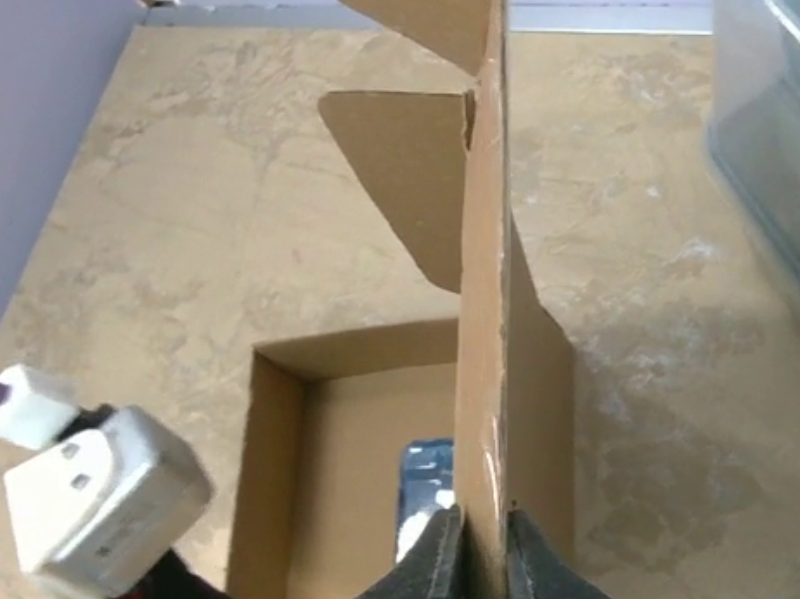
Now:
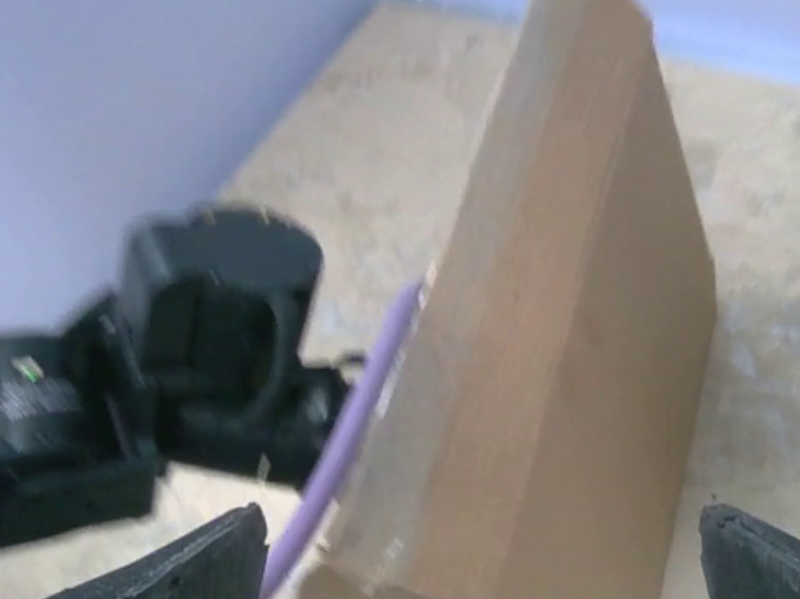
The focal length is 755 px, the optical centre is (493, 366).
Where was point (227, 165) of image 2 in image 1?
[12, 268]
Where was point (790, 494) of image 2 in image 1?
[695, 566]
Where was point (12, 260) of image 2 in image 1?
out of view
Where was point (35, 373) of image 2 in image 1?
moved
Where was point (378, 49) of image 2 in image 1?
[144, 89]
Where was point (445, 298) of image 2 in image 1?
moved
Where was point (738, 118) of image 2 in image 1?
[554, 92]
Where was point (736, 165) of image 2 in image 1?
[563, 153]
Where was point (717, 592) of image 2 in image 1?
on the gripper
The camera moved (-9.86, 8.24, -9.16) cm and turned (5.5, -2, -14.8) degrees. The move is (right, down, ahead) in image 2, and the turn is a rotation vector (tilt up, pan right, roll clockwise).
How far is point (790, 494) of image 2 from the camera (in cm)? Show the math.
In image 1: (695, 566)
Lens distortion: small
Without the rotation = (695, 566) rotated by (-5.5, 2, 14.8) degrees = (661, 698)
Disparity in y = 698 - 494 = 204 px
Pixels from centre = 698 - 366 = 332 px
Depth = (focal length · move down - pixels from centre · move ahead) / disparity = (755 · 8.24 - 332 · (-9.16)) / 204 = (6221.2 - (-3041.12)) / 204 = 9262.32 / 204 = 45.4 cm
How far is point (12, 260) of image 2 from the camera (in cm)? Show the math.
In image 1: out of view, so can't triangulate
Depth ≈ 63.8 cm
